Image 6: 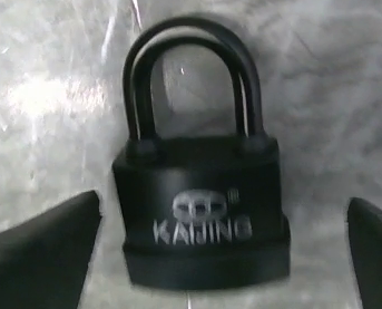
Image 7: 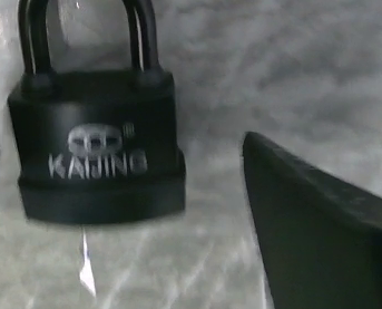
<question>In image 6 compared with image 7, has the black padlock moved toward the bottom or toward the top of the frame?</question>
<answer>toward the bottom</answer>
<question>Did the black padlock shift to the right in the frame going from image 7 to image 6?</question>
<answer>yes</answer>
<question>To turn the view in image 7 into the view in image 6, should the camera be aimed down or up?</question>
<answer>up</answer>
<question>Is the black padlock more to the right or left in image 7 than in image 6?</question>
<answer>left</answer>
